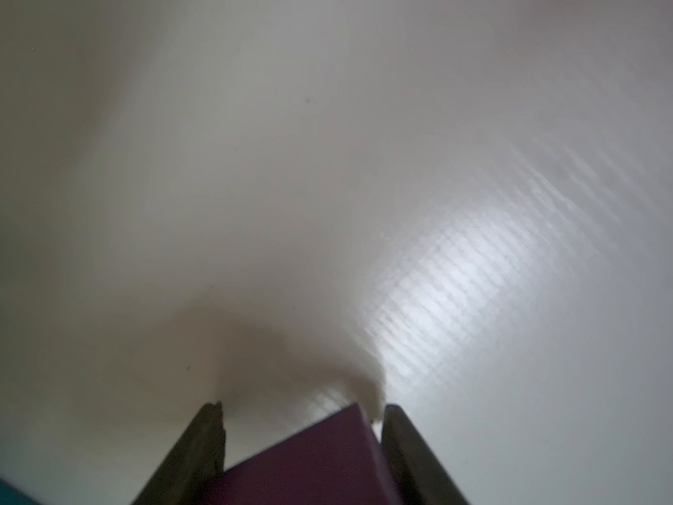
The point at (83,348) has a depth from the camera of 8.7 cm.
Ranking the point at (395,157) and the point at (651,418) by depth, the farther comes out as the point at (651,418).
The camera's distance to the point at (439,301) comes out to 9.7 cm.
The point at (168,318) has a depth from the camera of 8.9 cm.
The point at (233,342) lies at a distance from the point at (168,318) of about 2.0 cm.
